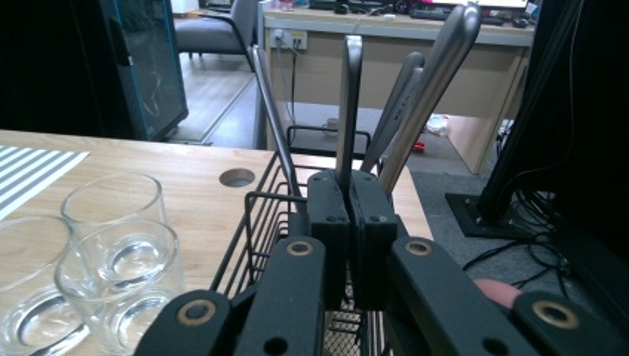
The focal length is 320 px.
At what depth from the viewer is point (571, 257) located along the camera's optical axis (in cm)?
115.1

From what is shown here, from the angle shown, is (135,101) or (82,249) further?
(135,101)

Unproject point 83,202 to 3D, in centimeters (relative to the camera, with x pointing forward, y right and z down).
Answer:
(27.4, -19.6, 2.0)

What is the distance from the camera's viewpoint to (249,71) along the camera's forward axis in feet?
10.800

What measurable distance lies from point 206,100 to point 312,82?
4.183 feet

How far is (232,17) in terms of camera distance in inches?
120.09

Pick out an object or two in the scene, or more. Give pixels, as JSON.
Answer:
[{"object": "utensil handle", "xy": [347, 104]}]

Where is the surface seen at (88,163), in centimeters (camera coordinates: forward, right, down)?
(46.3, -32.5, -2.2)

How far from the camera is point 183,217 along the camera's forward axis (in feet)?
1.231

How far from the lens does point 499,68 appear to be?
149.0cm

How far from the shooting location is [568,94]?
1.053 metres

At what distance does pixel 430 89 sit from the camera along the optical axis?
4.30 inches

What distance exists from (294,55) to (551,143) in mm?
1115

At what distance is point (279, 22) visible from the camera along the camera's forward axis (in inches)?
56.66

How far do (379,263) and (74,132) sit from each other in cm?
169.3

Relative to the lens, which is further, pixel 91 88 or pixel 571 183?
pixel 91 88

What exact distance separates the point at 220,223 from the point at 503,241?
4.351 ft

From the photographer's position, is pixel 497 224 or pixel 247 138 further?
pixel 247 138
